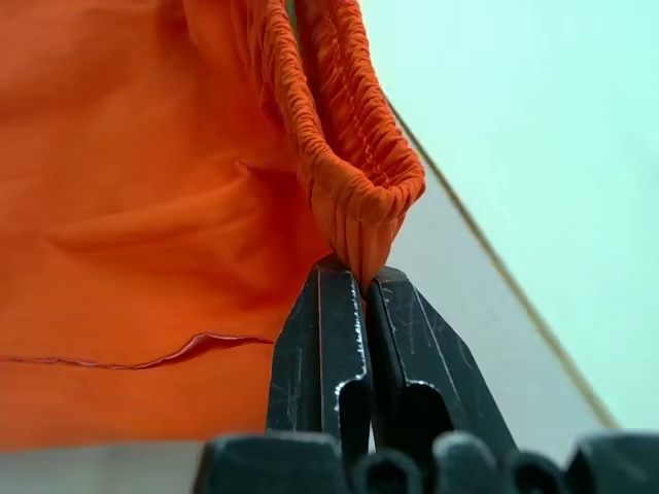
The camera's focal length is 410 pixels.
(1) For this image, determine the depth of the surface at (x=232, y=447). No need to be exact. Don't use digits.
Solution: Two inches
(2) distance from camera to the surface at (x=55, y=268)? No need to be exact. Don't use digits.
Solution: Six inches
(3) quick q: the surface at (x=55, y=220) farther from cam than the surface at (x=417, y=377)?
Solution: Yes
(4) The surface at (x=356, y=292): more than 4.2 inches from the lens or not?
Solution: No
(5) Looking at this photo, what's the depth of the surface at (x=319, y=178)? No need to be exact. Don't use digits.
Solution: Three inches
